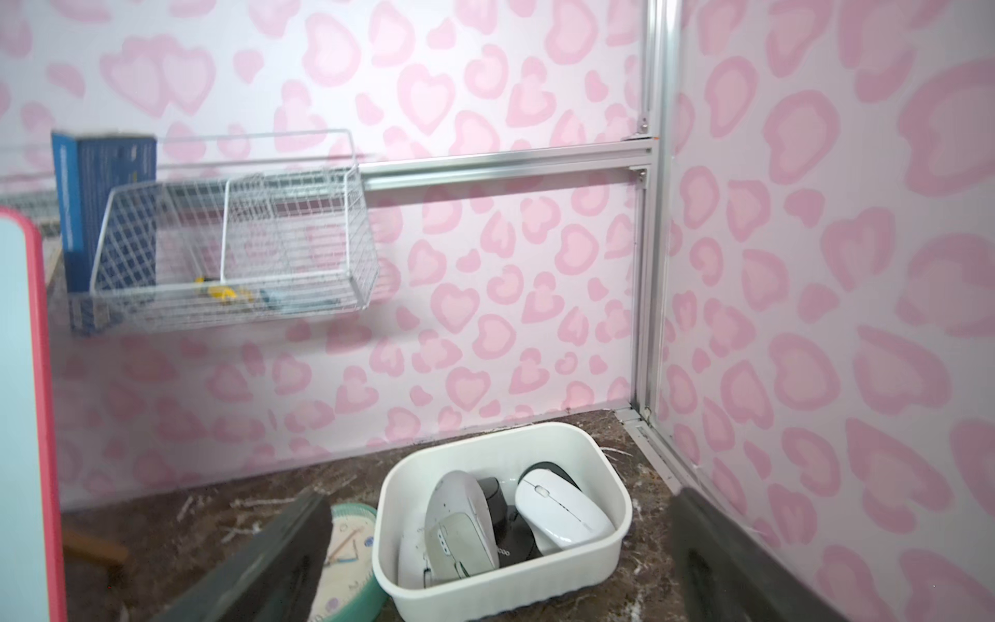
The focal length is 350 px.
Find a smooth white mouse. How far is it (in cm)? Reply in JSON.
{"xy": [554, 506], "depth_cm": 35.4}
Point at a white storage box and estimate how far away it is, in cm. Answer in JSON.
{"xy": [499, 454], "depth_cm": 44.3}
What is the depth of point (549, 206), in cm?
51.1
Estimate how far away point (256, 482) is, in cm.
50.6
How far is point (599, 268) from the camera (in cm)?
54.8
